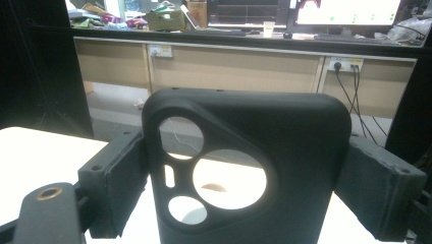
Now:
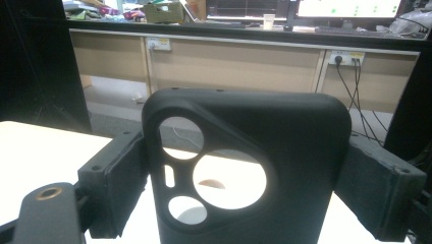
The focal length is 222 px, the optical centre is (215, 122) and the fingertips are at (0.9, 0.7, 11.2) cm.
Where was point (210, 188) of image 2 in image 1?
[211, 191]
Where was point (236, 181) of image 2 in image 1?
[237, 184]
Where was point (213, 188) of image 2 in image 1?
[214, 191]
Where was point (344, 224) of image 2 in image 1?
[344, 224]
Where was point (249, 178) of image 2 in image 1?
[249, 181]
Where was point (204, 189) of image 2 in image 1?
[205, 191]
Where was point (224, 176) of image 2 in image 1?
[225, 179]
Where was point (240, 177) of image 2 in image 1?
[241, 180]
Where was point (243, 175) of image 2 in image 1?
[243, 178]
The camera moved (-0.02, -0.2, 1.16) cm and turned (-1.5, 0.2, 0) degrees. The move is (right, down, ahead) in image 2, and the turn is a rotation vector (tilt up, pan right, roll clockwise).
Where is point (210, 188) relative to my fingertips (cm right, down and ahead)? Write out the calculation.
Match in image 1: (211, 191)
Lens distortion: small
Without the rotation = (211, 191) rotated by (1.5, -0.2, 0) degrees = (210, 185)
Parallax in y = 185 - 188 = -3 px, too small to triangulate
Depth: about 32.1 cm
Right of the camera = (x - centre x) * depth / focal length = (210 - 215) * 32.1 / 222 = -0.7 cm
Down from the camera = (y - centre y) * depth / focal length = (188 - 122) * 32.1 / 222 = 9.5 cm
Offset = (right, down, depth) - fingertips = (-0.7, 9.5, 32.1) - (0.9, 0.7, 11.2) = (-1.6, 8.8, 20.9) cm
If I closed now, would that point be between the fingertips? no
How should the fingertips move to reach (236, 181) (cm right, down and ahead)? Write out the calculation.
Match in image 1: (237, 184)
Lens distortion: small
Without the rotation = (237, 184) rotated by (1.5, -0.2, 0) degrees = (236, 178)
Parallax in y = 178 - 181 = -3 px, too small to triangulate
Depth: about 34.8 cm
Right of the camera = (x - centre x) * depth / focal length = (236 - 215) * 34.8 / 222 = 3.3 cm
Down from the camera = (y - centre y) * depth / focal length = (181 - 122) * 34.8 / 222 = 9.2 cm
Offset = (right, down, depth) - fingertips = (3.3, 9.2, 34.8) - (0.9, 0.7, 11.2) = (2.4, 8.5, 23.6) cm
If I closed now, would that point be between the fingertips? no
